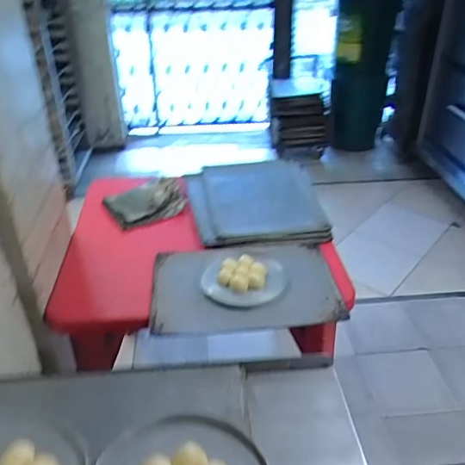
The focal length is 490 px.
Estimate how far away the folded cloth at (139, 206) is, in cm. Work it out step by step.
Edge pixels: (112, 216), (183, 190)
Actual size ≈ 23.8 cm
Size in the image = √((183 - 112)² + (216 - 190)²) = 76 px
Distance from the camera = focal length × actual size / size in the image = 490 × 23.8 / 76 = 153.4 cm
